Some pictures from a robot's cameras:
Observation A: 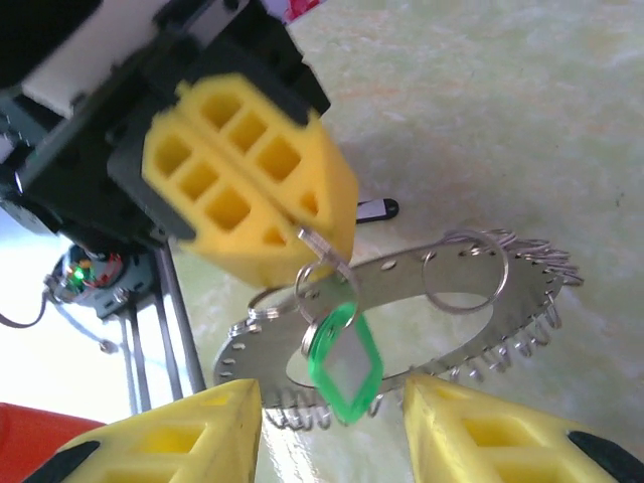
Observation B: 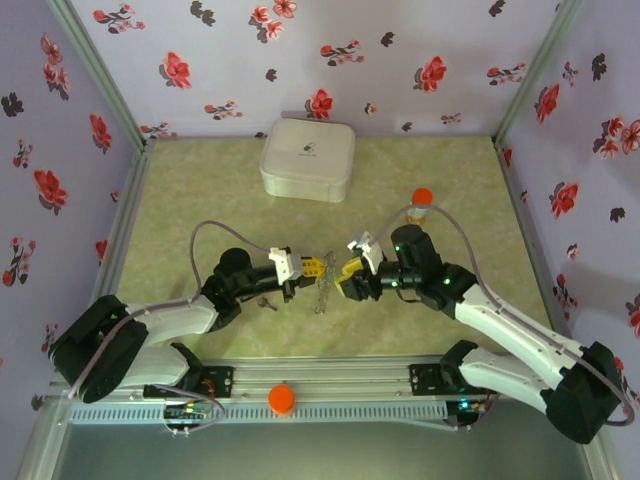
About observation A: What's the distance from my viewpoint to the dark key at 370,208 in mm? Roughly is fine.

341

